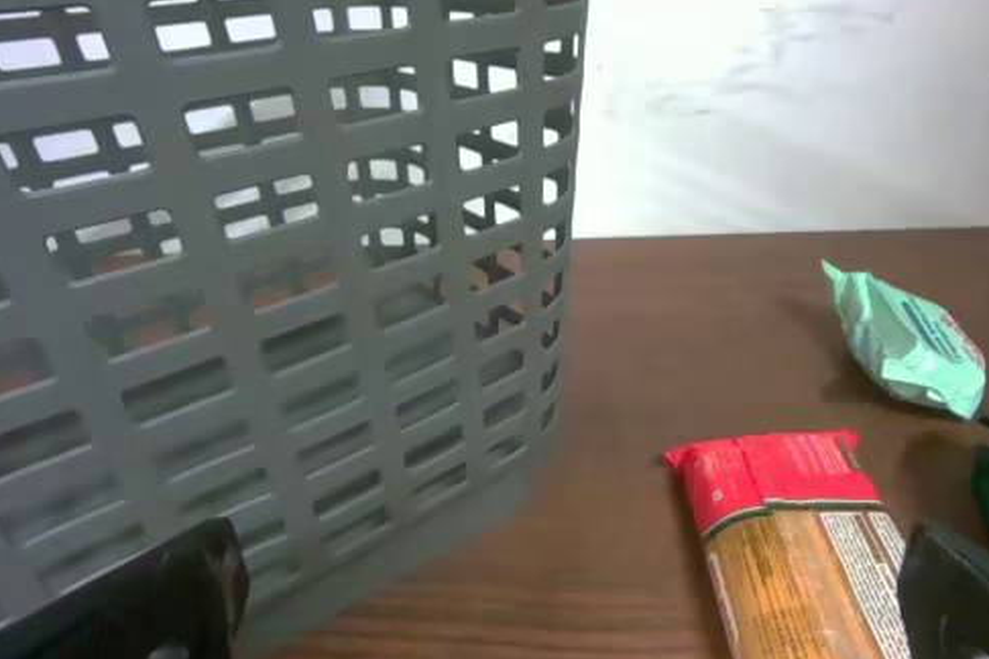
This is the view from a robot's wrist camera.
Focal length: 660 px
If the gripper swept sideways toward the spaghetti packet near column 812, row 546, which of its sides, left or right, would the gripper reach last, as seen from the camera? right
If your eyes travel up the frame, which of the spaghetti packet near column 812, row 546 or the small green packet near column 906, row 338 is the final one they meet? the small green packet
